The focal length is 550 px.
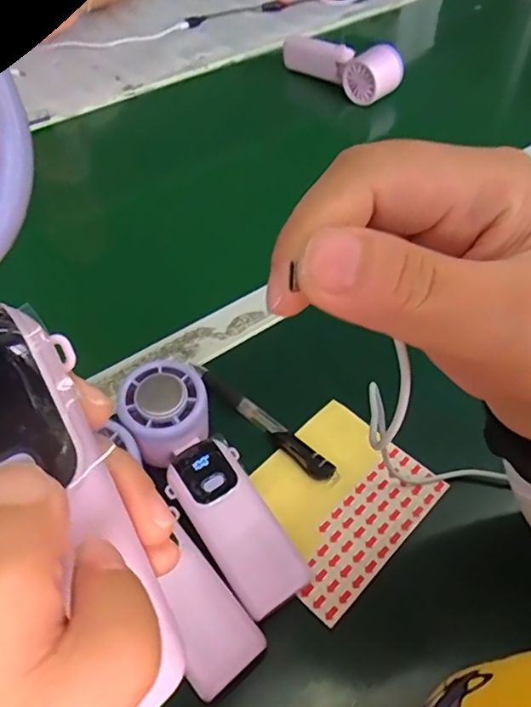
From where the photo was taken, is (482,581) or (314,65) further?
(314,65)

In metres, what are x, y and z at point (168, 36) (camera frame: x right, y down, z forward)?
(-0.144, -0.474, 0.828)

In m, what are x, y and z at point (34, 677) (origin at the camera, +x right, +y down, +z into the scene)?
(-0.036, 0.050, 0.085)

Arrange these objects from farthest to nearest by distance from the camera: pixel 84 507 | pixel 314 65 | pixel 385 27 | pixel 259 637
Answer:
pixel 385 27, pixel 314 65, pixel 259 637, pixel 84 507

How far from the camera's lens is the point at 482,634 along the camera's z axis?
0.382 metres

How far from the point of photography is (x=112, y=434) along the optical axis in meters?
0.329

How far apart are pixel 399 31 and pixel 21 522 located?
1191 millimetres

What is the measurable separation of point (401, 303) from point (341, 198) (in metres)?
0.030

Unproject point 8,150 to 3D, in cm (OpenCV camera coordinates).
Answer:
(-4.1, -3.3, 8.9)

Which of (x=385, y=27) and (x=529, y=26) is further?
(x=529, y=26)

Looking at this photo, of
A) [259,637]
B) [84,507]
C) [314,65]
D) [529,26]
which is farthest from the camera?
[529,26]

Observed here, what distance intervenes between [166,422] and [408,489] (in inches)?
6.36

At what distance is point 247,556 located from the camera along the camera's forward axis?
1.044 ft

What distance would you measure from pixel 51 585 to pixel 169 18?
970mm

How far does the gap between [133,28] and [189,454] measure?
0.797m

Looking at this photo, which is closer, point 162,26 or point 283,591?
point 283,591

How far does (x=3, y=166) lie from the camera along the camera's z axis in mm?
89

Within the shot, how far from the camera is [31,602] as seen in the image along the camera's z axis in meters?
0.088

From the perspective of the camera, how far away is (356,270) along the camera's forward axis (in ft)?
0.397

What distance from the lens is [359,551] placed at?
13.29 inches

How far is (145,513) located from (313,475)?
0.243 meters

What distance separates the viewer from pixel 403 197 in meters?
0.130

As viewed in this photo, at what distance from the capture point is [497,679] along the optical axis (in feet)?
0.737
